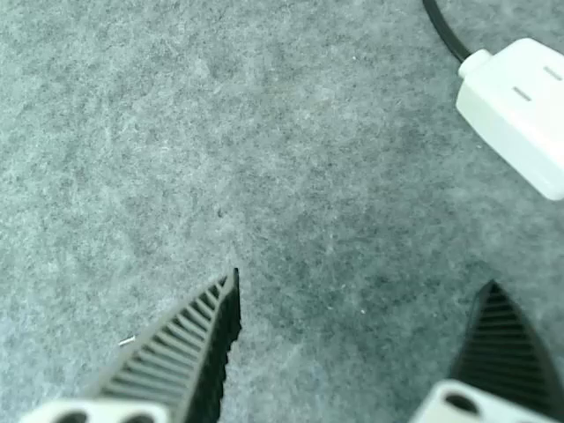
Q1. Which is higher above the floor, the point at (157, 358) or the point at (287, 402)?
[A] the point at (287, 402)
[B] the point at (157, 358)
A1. B

